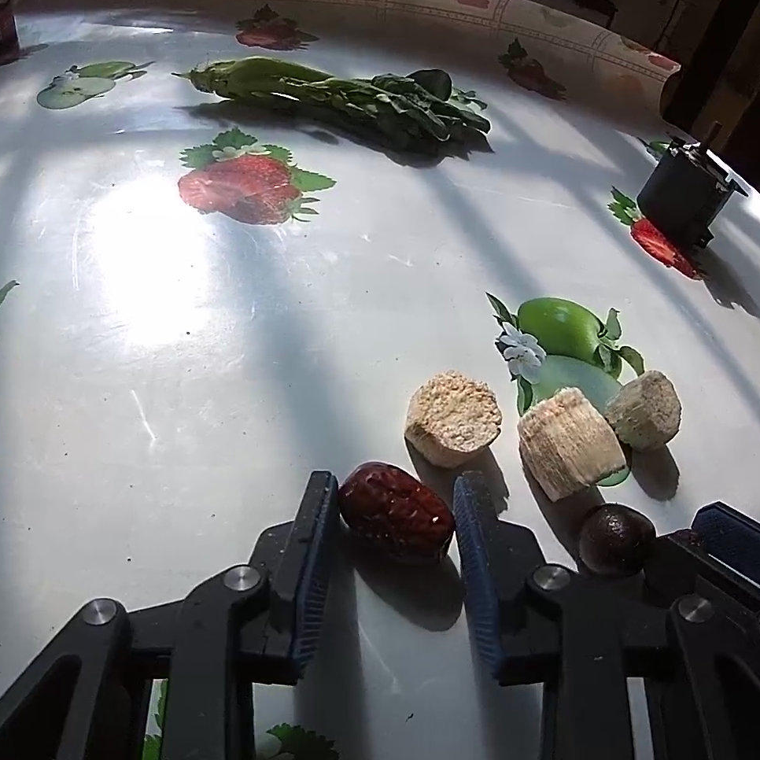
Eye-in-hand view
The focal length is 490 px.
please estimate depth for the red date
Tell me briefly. 4.5 inches or so.
